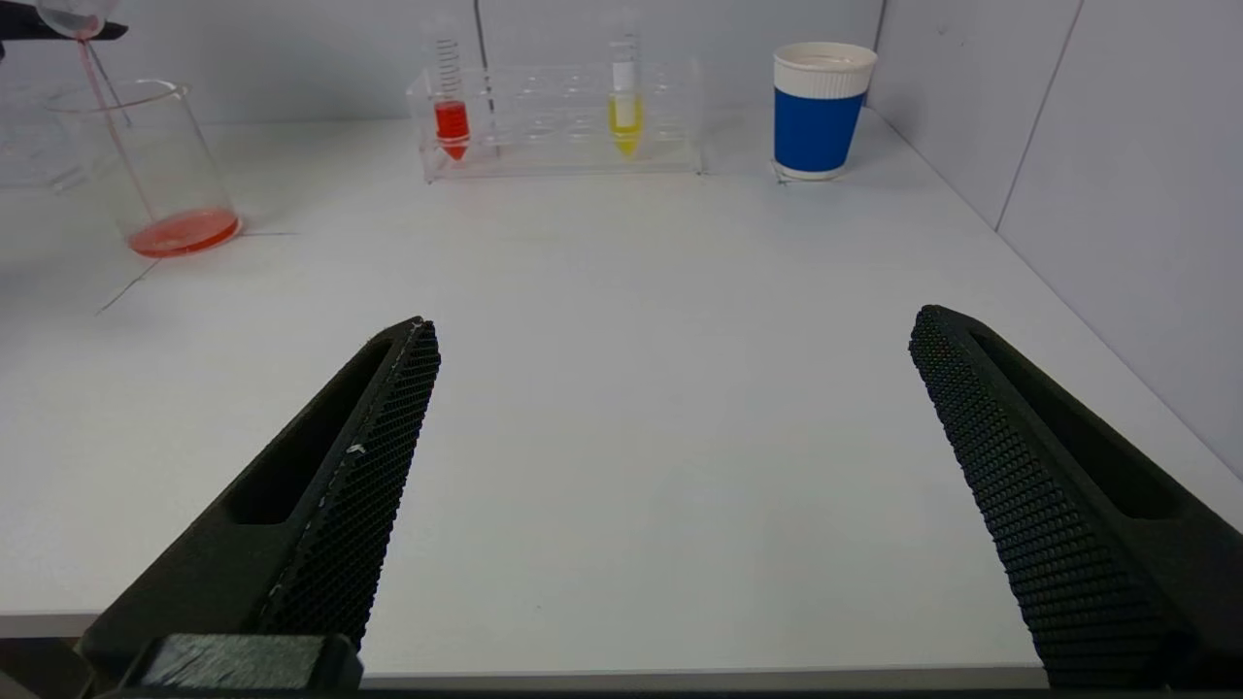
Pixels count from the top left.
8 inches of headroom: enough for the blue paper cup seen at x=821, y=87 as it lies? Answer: yep
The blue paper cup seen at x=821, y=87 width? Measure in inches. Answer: about 2.5 inches
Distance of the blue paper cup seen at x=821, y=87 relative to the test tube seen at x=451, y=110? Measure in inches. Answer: about 11.6 inches
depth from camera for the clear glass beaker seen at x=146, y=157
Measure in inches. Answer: about 16.2 inches
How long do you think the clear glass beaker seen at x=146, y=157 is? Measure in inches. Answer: about 5.1 inches
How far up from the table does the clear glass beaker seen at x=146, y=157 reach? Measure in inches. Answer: about 4.0 inches
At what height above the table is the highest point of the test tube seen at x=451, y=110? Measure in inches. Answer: about 4.2 inches
